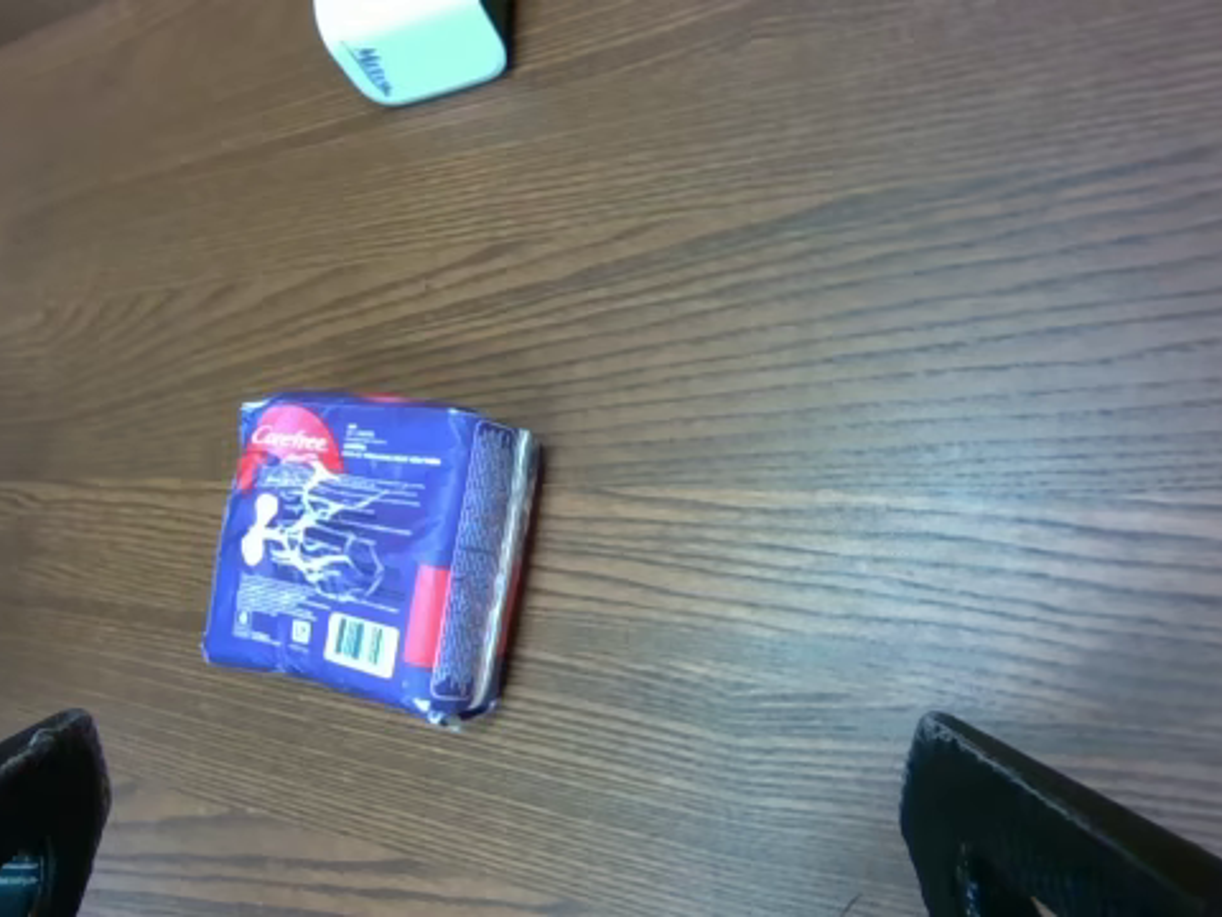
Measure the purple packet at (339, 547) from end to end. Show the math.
Real span ≈ 13.1 cm
Endpoints: (225, 528), (516, 577)
Span in pixels = √((516 − 225)² + (577 − 528)²) = 295 px
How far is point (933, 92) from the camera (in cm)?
32.1
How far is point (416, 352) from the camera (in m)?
0.414
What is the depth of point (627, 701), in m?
0.326
